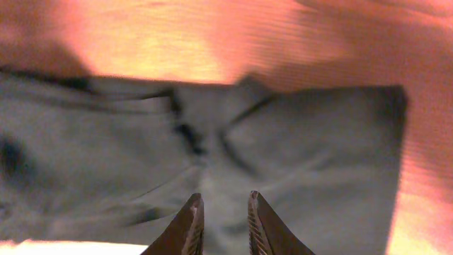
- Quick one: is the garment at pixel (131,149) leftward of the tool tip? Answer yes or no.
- Yes.
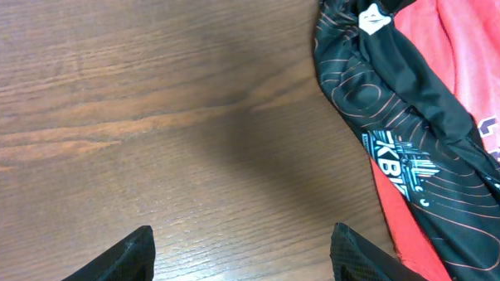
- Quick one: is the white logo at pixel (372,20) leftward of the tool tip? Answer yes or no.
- No.
